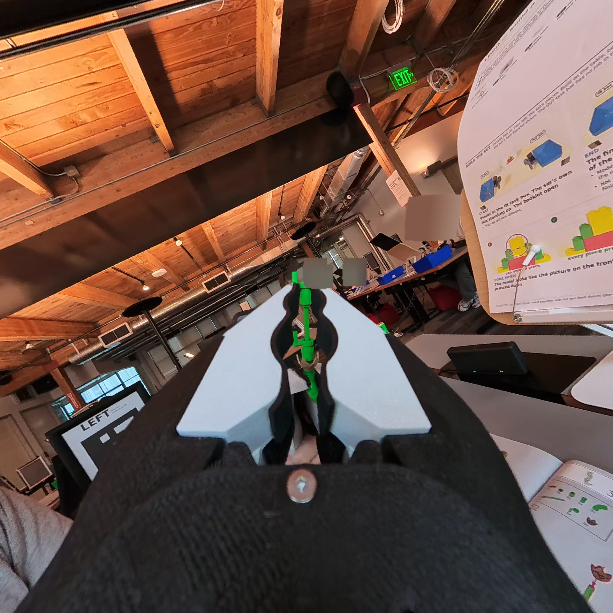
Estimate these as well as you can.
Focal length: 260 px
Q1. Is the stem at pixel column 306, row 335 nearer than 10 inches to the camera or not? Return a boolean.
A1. True

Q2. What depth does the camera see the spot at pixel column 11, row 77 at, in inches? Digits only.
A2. 71.6

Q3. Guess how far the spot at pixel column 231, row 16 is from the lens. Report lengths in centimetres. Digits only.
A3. 222.0

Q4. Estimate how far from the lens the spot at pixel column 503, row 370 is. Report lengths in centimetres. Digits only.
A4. 47.0

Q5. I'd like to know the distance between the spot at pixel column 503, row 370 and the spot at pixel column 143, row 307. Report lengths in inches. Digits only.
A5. 124.9

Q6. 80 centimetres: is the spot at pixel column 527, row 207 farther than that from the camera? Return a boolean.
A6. False

